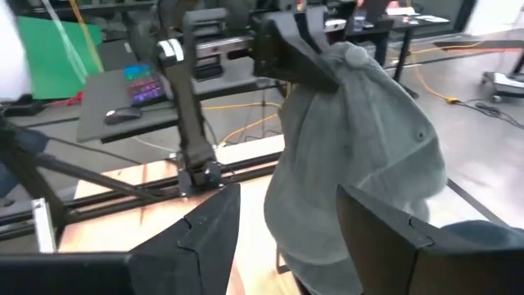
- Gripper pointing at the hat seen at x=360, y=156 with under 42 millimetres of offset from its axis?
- no
